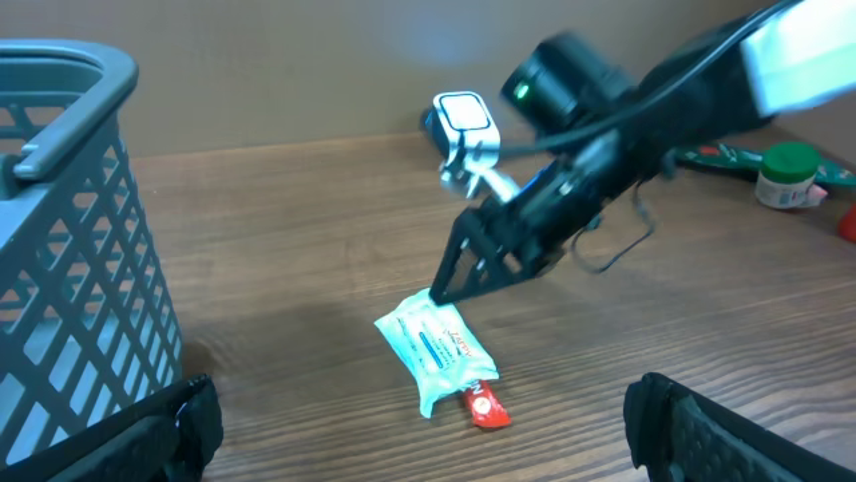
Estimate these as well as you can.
How far off is the packet near 447,360 from the green-lidded jar near 792,158?
Answer:
644 mm
Measure the green-lidded jar near 792,158 for me, longest side.
Answer:
106 mm
Seen from the camera, which is farther off, the packet near 447,360 or the green-lidded jar near 792,158?
Answer:
The green-lidded jar
